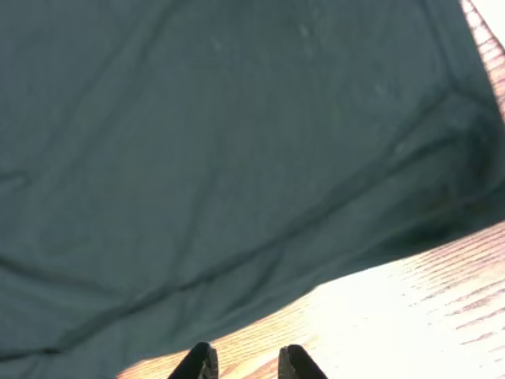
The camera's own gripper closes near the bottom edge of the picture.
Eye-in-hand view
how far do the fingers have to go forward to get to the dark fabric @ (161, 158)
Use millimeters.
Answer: 230
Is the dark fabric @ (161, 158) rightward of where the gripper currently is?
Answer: no
